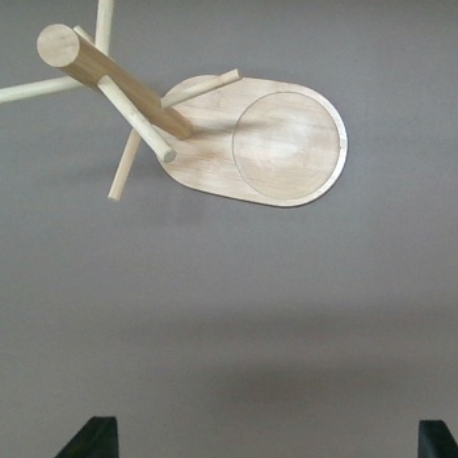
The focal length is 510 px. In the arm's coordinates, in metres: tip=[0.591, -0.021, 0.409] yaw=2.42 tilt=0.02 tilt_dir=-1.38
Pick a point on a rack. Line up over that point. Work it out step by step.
Rack: at (208, 126)
Spot straight below the gripper: (298, 263)
Gap right in the image ≈ -0.097 m
Gap up in the image ≈ 0.154 m
Image right, in the arm's axes = (cos(yaw), sin(yaw)) = (cos(2.42), sin(2.42)) = (-0.751, 0.661)
Image up, in the arm's axes = (-sin(yaw), cos(yaw)) = (-0.661, -0.751)
Move = gap right × image right + gap up × image up = -0.097 × (-0.751, 0.661) + 0.154 × (-0.661, -0.751) = (-0.029, -0.180) m
Target = tip + move = (0.591, -0.021) + (-0.029, -0.180) = (0.562, -0.201) m
Length of the move = √((-0.029)² + (-0.180)²) = 0.182 m
Already lined up (within 0.02 m)? 0.182 ≥ 0.02, so no
